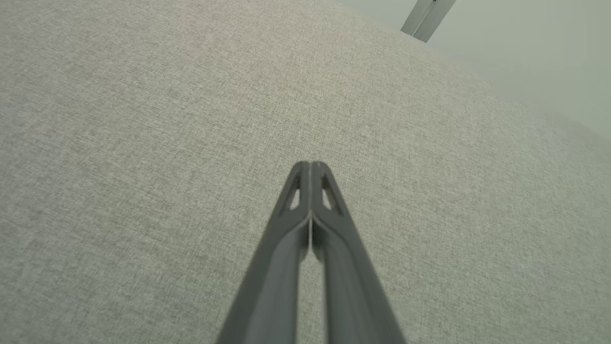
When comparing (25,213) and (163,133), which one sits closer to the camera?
(25,213)

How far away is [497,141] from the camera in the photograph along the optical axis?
284 mm

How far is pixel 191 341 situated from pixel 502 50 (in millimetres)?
871

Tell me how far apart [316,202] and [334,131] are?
0.140 m

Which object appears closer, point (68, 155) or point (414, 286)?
point (68, 155)

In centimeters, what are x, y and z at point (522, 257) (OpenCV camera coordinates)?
(14.9, 5.9, 20.7)

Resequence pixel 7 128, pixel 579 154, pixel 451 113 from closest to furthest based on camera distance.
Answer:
pixel 7 128
pixel 451 113
pixel 579 154

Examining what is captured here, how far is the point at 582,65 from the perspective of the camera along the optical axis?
2.292ft

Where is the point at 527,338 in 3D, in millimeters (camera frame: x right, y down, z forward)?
(130, 98, 177)

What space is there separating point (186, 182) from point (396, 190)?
0.132 metres

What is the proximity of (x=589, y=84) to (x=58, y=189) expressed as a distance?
1.049 m

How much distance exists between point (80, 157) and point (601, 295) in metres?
0.348

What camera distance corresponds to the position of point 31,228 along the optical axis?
0.427ft

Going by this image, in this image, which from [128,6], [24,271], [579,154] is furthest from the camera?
[579,154]

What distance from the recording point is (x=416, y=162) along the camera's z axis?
0.227 m

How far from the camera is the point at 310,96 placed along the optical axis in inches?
9.10

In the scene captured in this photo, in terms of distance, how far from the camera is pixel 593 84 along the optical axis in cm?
72.4

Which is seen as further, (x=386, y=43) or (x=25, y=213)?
(x=386, y=43)

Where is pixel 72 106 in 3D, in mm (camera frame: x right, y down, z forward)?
(-132, -37, 163)

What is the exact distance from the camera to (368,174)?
0.669 feet

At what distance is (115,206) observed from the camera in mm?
145

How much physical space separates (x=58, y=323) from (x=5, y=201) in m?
0.061

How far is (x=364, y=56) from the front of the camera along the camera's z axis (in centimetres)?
30.2
